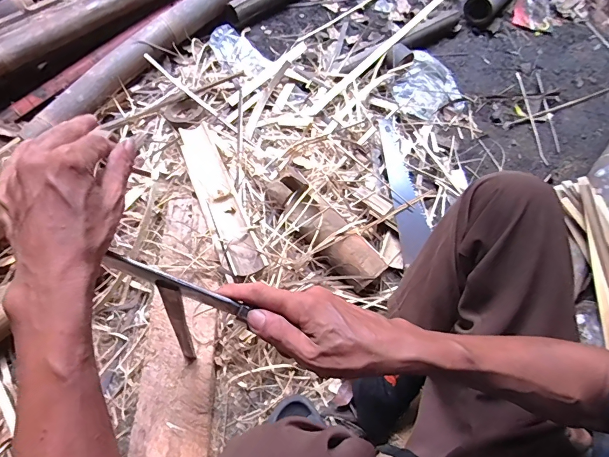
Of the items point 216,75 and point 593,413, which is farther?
point 216,75

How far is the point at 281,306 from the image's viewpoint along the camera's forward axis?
1.038 feet

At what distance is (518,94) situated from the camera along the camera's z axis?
3.367 feet

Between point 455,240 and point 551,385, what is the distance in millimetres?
213

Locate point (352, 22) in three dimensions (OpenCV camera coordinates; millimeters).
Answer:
(144, -614, 1135)

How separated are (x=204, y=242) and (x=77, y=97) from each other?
486mm

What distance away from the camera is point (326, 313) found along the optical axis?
314 mm

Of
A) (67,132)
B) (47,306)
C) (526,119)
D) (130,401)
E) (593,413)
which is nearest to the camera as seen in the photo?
(47,306)

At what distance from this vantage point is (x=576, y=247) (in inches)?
27.19

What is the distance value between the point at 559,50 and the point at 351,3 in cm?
62.8

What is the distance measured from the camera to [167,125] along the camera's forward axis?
2.971 feet

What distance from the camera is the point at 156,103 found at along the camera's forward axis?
3.087 feet

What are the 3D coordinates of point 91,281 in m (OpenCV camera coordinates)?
(-0.149, 0.037, 0.267)

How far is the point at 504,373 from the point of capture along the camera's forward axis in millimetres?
325

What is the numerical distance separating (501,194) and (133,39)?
919 mm

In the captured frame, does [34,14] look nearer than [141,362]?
No

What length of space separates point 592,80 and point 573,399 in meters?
1.098

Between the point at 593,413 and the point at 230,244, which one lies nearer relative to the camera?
the point at 593,413

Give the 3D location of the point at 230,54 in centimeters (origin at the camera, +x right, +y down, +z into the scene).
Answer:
(-20.0, -47.1, 103.3)

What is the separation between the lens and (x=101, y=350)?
713mm

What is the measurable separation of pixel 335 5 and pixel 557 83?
0.672 m

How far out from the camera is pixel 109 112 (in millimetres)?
925

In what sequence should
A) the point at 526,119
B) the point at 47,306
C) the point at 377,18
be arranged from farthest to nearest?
the point at 377,18 > the point at 526,119 > the point at 47,306
